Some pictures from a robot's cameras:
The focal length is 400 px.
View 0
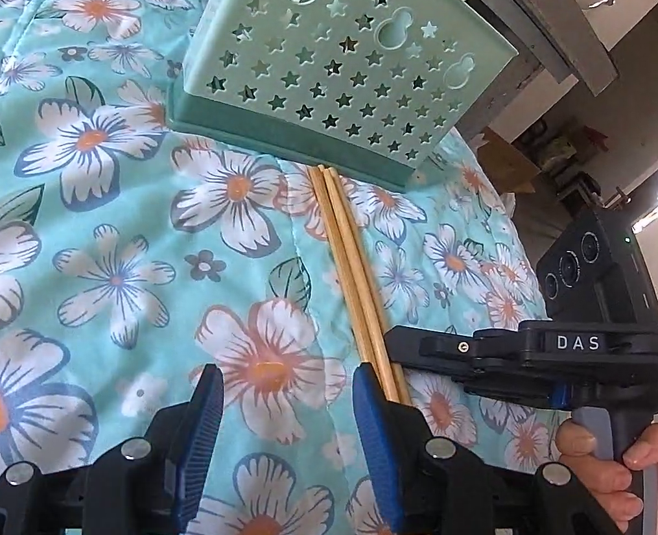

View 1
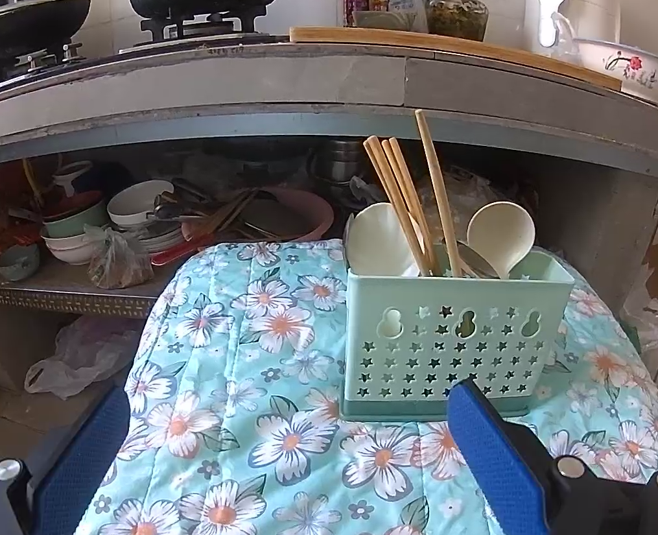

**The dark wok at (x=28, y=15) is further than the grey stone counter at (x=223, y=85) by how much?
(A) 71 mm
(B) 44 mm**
A

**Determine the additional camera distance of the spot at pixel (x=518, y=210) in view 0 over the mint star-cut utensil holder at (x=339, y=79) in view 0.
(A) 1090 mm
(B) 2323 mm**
B

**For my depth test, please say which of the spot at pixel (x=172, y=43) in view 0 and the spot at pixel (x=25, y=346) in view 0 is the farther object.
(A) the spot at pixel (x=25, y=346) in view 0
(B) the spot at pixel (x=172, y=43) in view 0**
B

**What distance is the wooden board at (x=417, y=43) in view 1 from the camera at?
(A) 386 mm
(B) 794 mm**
A

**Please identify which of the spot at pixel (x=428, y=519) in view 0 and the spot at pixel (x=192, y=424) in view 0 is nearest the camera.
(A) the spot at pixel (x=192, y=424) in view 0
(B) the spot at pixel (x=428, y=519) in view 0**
B

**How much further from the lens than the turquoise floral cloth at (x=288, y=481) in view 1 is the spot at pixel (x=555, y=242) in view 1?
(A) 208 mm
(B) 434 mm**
B

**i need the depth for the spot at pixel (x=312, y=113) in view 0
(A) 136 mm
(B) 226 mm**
B

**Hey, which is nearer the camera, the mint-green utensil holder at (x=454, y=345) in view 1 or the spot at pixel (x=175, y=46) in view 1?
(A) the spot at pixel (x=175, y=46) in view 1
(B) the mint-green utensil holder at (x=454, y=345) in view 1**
B

